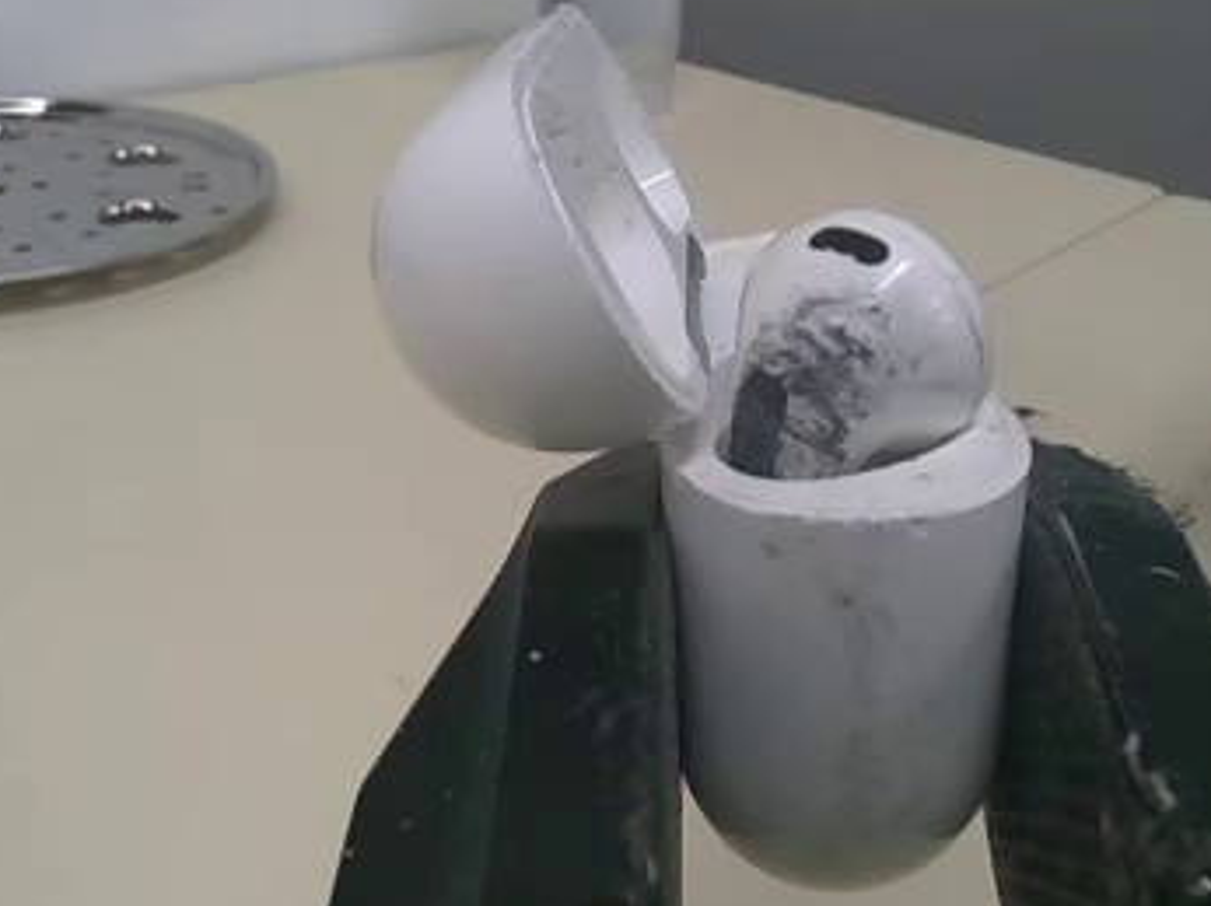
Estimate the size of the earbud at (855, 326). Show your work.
Actual span ≈ 1.5 cm
Opposite edges: (855, 211), (855, 470)
Span in pixels = 470 − 211 = 259 px
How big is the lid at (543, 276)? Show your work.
Actual span ≈ 2.1 cm
Opposite edges: (456, 94), (624, 444)
Span in pixels = √((624 − 456)² + (444 − 94)²) = 388 px
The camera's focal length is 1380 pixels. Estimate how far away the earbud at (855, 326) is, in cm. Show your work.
Depth = focal length × actual span ÷ span in pixels = 1380 × 1.5 ÷ 259 = 8.0 cm
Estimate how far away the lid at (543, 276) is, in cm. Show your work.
Depth = focal length × actual span ÷ span in pixels = 1380 × 2.1 ÷ 388 = 7.5 cm
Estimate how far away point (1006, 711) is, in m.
0.08
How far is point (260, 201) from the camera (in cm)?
48.5
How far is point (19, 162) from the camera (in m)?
0.50
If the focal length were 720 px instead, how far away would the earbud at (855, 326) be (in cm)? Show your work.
Depth = focal length × actual span ÷ span in pixels = 720 × 1.5 ÷ 259 = 4.2 cm
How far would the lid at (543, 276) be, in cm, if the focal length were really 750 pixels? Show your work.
Depth = focal length × actual span ÷ span in pixels = 750 × 2.1 ÷ 388 = 4.1 cm
